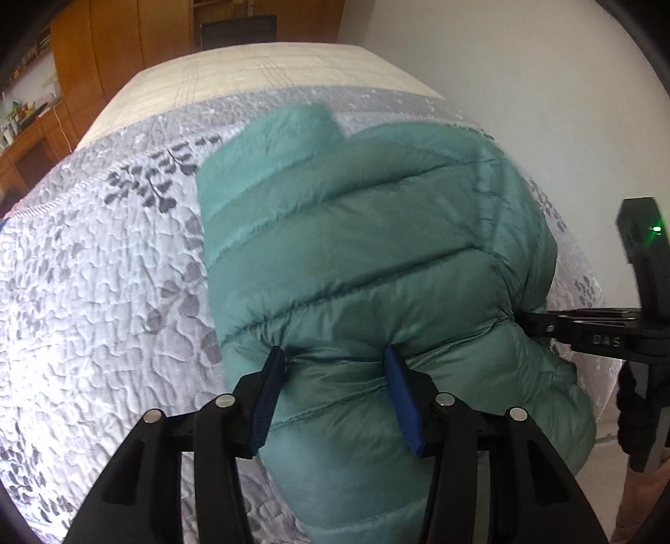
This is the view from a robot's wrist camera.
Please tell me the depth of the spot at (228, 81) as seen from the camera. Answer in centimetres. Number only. 37.8
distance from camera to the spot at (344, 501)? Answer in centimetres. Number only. 8.6
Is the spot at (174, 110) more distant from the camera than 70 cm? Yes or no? no
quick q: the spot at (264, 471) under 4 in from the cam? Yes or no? no
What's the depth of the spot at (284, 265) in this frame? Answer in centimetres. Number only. 12.3
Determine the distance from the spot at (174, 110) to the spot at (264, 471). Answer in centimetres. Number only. 50.6
